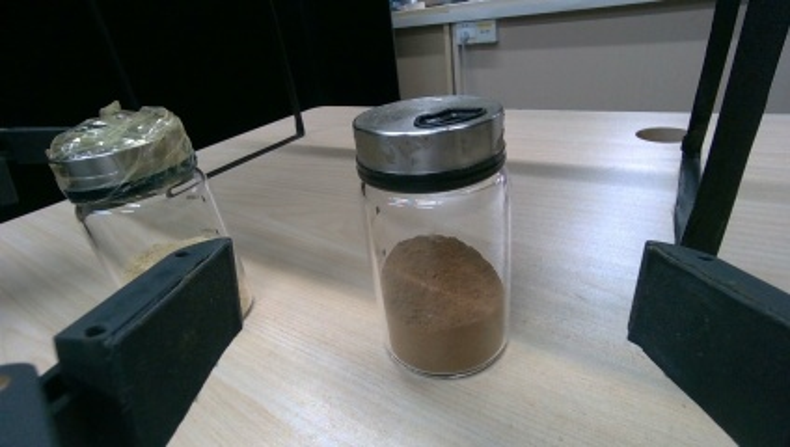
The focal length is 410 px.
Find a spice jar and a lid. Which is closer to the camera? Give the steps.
Spice jar: at (429, 138), depth ≈ 12.7 cm
Lid: at (123, 153), depth ≈ 16.7 cm
Compare the depths: 12.7 < 16.7
Closer: spice jar
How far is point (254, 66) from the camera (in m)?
1.315
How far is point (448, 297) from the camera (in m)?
0.155
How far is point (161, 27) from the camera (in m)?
1.101
